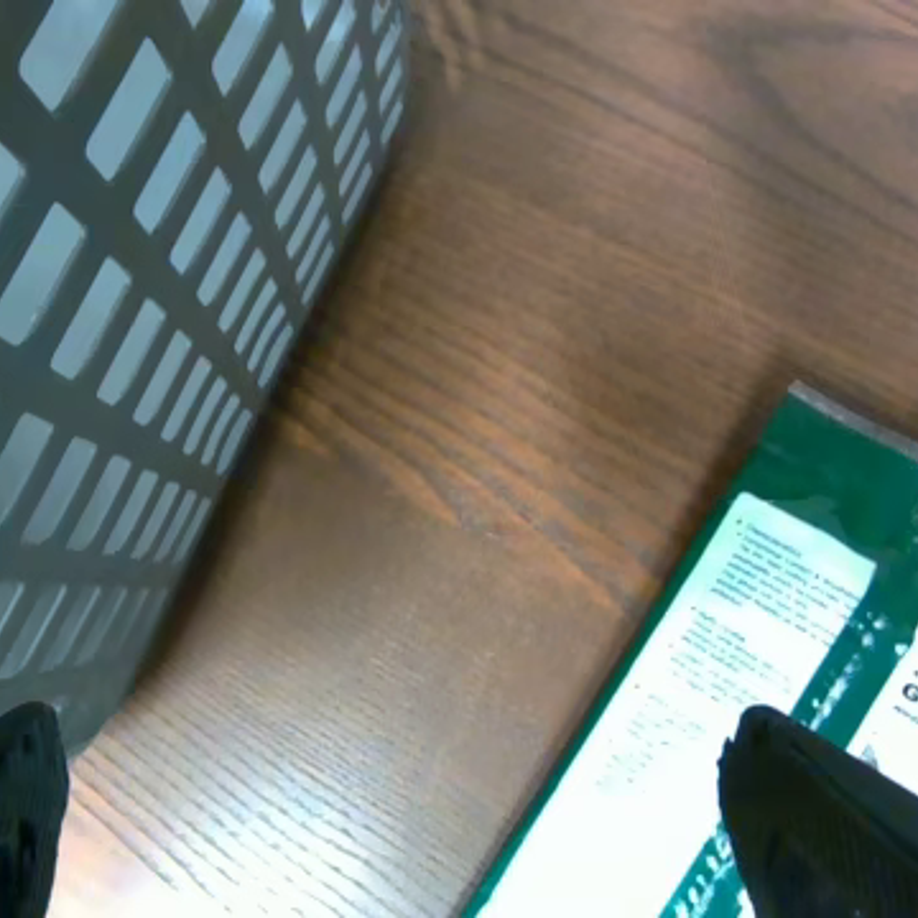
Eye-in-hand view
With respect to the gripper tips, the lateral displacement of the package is 170 millimetres right.
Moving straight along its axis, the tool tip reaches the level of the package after 159 millimetres.
